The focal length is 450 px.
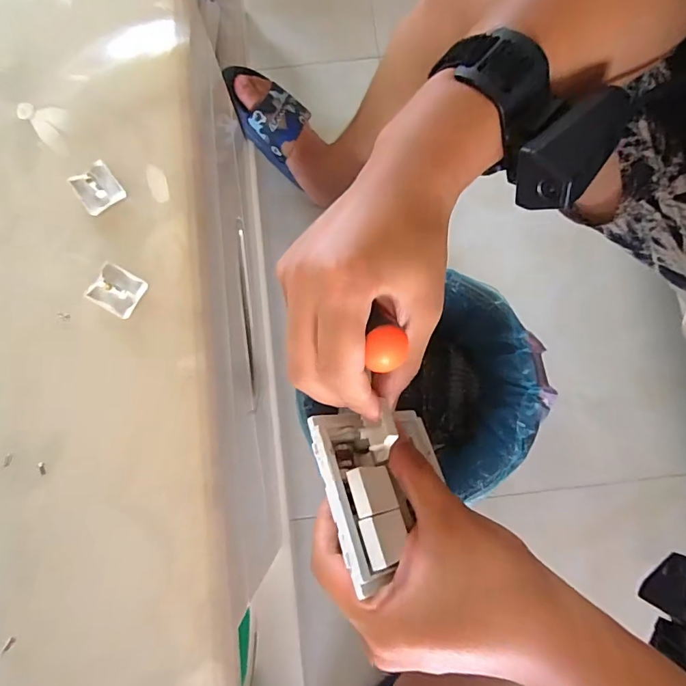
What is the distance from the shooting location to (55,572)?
280 millimetres

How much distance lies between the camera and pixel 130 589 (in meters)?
0.28

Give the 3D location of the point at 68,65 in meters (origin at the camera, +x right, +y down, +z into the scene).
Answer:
(-0.214, -0.217, 0.353)

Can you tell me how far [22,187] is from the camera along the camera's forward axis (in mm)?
326

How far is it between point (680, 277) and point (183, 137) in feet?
1.48

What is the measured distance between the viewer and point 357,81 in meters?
0.87

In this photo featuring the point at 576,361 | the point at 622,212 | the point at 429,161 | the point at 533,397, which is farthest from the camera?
the point at 576,361

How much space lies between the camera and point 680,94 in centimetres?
31.4

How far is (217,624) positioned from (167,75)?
15.16 inches

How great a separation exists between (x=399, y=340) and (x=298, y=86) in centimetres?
83.8

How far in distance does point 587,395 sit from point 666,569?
0.61 meters

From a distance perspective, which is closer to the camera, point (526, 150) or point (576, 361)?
point (526, 150)

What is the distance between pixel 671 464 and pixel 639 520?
10.4cm

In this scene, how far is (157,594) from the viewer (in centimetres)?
28.2

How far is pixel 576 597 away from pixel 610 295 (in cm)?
74.8

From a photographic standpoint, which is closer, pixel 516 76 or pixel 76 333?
pixel 516 76

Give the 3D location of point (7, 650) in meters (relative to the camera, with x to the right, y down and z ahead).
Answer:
(-0.200, 0.183, 0.270)

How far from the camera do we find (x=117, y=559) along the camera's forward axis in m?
0.28

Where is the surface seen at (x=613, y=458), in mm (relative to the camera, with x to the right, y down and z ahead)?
(432, 184, 724)

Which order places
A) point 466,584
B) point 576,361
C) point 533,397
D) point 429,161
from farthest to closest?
1. point 576,361
2. point 533,397
3. point 429,161
4. point 466,584

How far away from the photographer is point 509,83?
0.22 meters

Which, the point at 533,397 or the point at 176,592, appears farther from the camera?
the point at 533,397

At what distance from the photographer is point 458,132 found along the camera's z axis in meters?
0.22
